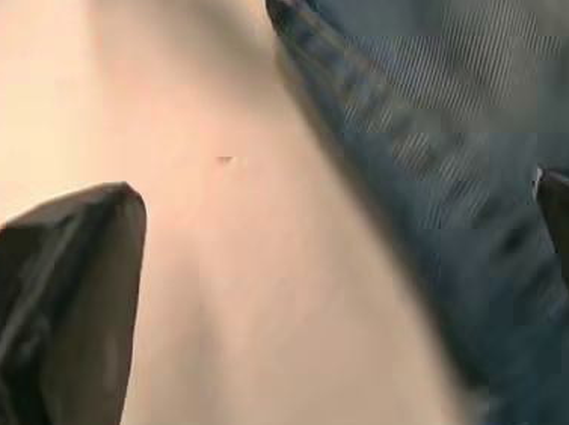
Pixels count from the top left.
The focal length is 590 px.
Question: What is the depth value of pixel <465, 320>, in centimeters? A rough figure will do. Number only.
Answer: 14

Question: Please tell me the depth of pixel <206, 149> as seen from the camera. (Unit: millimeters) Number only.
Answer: 191

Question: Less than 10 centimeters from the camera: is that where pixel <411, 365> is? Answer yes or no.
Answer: no

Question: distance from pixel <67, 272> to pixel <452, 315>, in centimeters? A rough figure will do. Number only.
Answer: 10

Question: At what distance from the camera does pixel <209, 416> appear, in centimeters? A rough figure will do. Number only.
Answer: 16

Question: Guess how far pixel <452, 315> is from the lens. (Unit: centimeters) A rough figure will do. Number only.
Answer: 15

